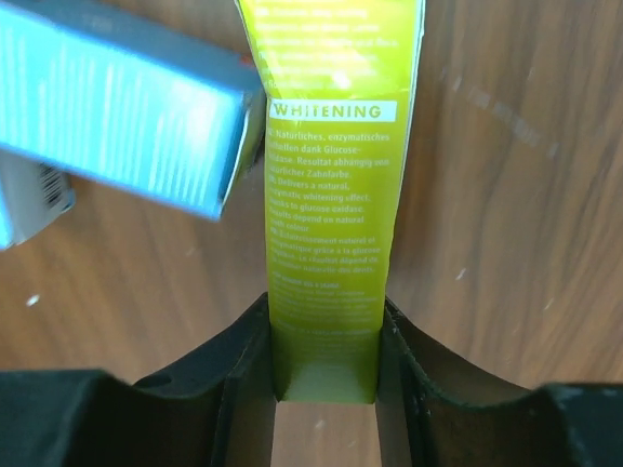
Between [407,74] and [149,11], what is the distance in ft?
0.273

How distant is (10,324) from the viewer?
0.627ft

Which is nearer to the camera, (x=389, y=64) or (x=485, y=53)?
(x=389, y=64)

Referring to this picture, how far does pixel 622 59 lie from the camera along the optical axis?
4.52 inches

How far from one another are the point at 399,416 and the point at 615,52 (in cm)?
11.4

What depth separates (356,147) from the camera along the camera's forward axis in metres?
0.085

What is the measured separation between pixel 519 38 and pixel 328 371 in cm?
10.5

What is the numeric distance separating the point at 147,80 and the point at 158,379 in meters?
0.063

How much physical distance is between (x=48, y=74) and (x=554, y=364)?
199 millimetres

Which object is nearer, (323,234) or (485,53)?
(323,234)

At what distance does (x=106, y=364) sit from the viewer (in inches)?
7.81

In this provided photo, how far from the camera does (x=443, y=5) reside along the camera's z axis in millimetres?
114

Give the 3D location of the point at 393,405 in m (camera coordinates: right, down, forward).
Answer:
(0.019, 0.039, 0.095)

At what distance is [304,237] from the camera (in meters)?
0.096

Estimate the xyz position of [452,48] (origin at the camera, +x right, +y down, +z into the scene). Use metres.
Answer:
(0.040, -0.052, 0.118)

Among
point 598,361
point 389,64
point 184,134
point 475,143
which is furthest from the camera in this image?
point 598,361

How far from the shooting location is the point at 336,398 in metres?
0.117

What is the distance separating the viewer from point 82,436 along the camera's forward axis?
0.035 m

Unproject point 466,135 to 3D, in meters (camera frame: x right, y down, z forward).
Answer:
(0.048, -0.030, 0.130)

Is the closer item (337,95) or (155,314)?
(337,95)

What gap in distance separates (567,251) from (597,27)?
0.072 metres

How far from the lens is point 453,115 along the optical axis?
0.127m

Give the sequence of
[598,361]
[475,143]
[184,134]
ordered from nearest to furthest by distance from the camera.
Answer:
[184,134], [475,143], [598,361]
